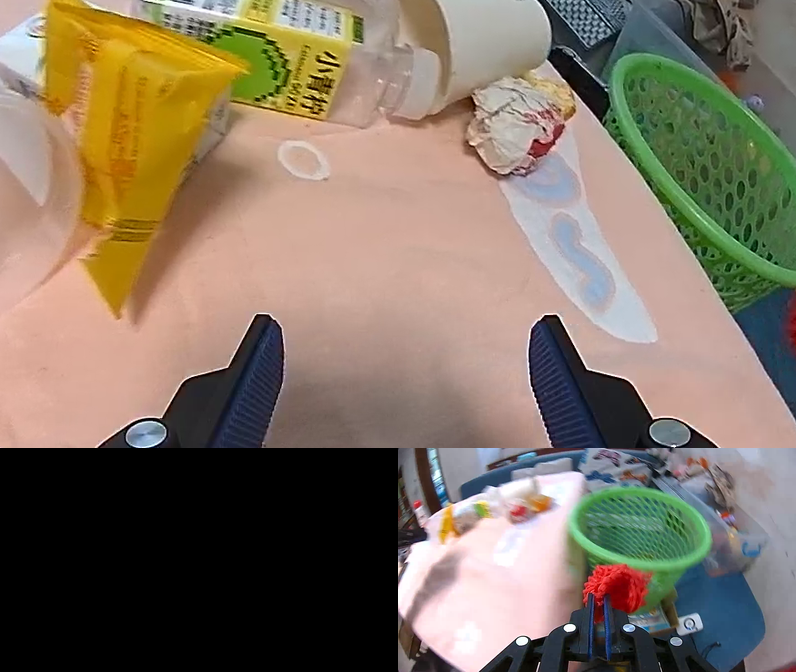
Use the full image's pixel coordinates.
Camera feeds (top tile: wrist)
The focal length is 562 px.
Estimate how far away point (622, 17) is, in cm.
102.1
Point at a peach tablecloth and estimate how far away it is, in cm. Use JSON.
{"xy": [387, 259], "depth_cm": 25.0}
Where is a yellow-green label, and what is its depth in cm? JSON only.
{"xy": [268, 51], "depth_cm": 26.1}
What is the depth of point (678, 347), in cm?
27.2
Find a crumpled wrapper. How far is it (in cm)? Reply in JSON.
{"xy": [518, 122], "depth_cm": 29.5}
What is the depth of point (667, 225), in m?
0.346
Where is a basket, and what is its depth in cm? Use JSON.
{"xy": [723, 159], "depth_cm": 54.6}
